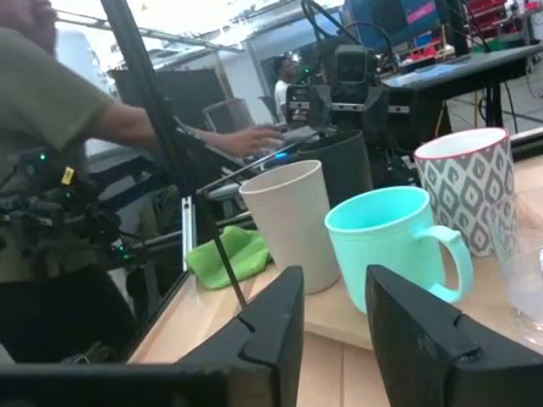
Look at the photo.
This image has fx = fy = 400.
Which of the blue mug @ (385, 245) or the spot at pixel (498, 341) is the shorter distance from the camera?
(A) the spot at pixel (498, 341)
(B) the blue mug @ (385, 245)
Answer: (A)
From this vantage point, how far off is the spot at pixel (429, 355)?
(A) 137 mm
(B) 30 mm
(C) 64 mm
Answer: (C)
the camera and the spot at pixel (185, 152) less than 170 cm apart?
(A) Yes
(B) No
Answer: (A)
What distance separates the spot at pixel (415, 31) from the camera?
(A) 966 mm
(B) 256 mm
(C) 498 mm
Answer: (A)
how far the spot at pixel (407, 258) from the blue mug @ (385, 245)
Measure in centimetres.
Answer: 2.0 cm
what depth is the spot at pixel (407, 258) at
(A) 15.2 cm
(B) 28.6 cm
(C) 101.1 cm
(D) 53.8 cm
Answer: (B)
